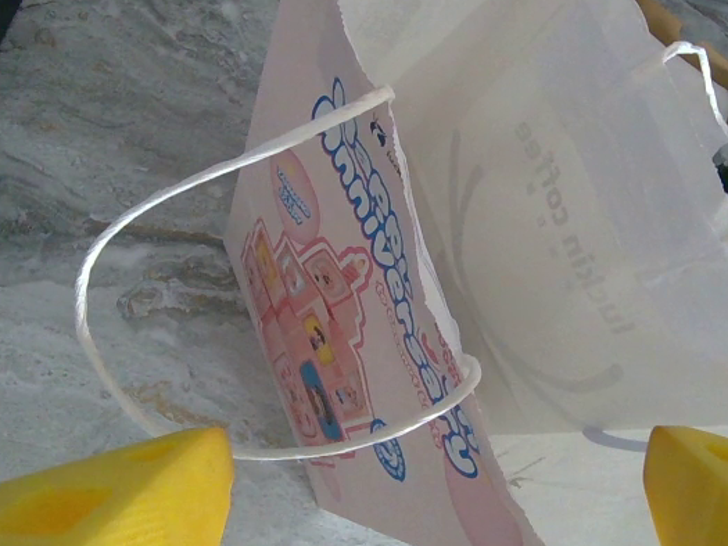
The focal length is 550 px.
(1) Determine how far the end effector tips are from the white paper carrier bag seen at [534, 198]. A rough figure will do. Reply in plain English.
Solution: About 20cm straight-line.
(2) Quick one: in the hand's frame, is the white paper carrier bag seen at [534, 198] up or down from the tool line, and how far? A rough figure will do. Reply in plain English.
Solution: Move the gripper 2cm down.
